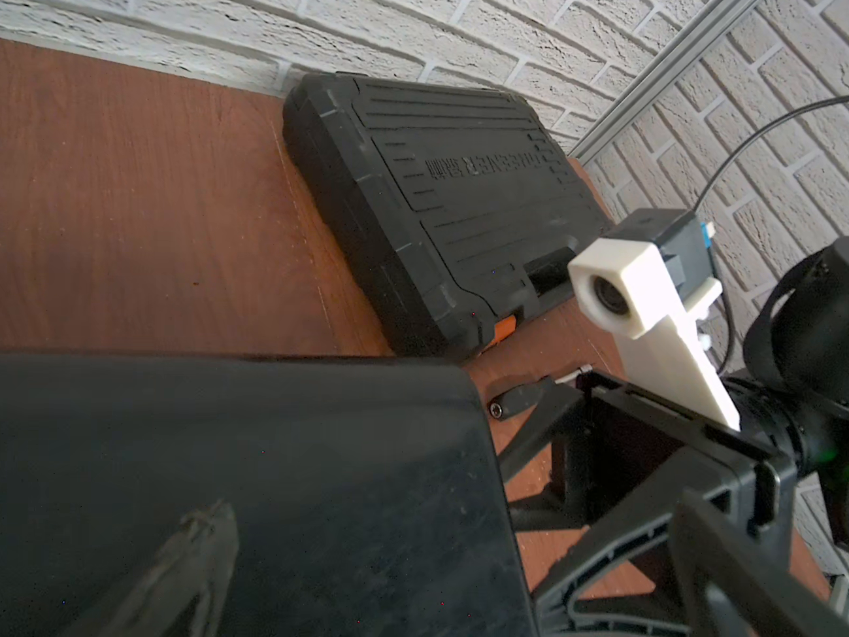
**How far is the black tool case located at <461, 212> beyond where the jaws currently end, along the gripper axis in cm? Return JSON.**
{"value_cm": 31.5}

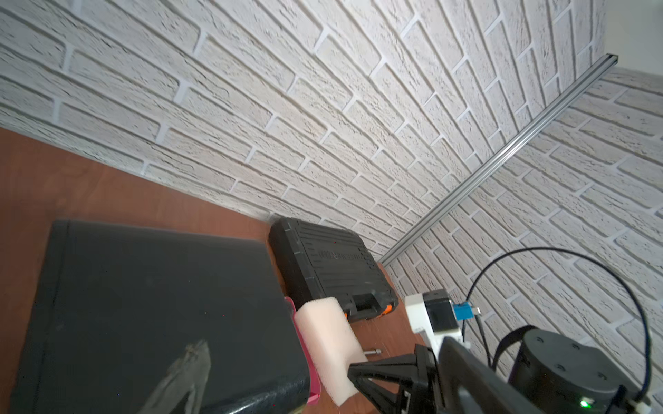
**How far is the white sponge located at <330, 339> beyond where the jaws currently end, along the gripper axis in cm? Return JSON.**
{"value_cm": 14.7}

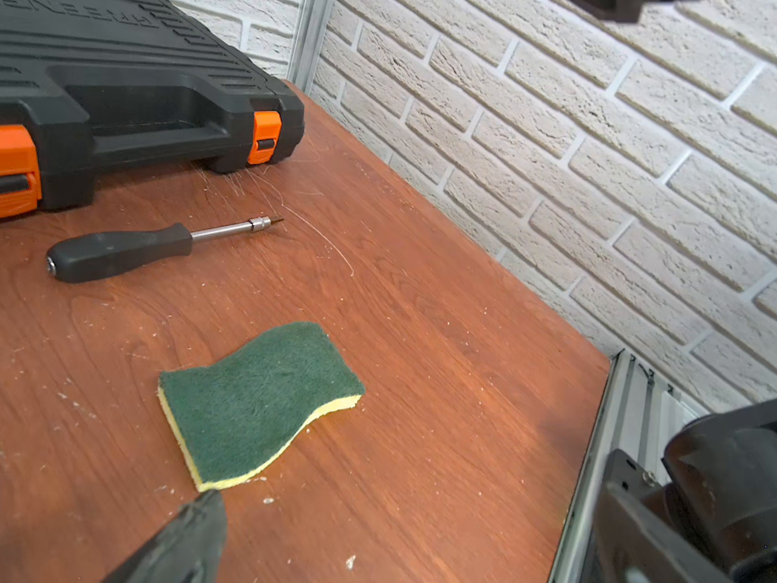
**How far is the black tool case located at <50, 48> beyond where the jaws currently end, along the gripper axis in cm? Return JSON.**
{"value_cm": 26.4}

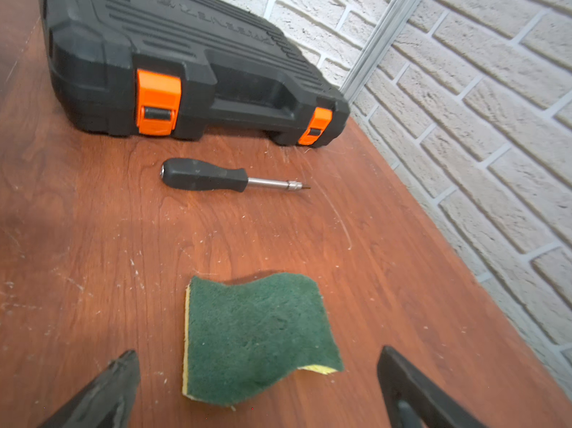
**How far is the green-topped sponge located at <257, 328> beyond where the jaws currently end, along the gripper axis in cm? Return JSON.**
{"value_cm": 5.4}

